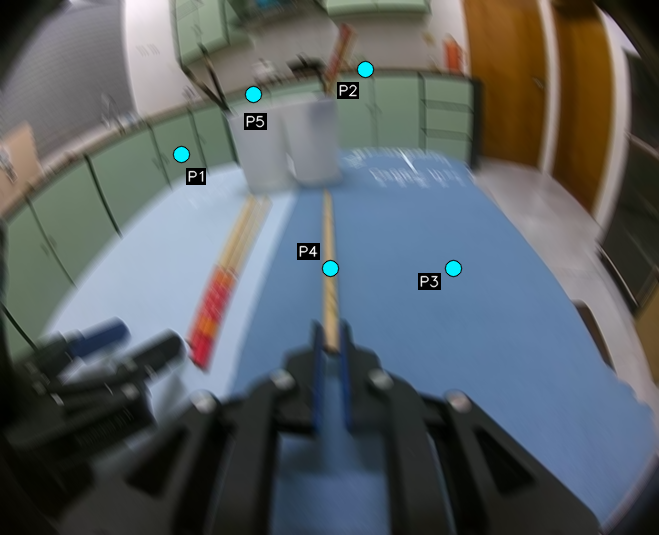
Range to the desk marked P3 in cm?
18.0 cm
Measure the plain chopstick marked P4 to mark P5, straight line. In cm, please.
218.9 cm
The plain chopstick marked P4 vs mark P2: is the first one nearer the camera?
yes
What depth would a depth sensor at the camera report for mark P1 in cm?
145.7 cm
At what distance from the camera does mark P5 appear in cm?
167.3 cm
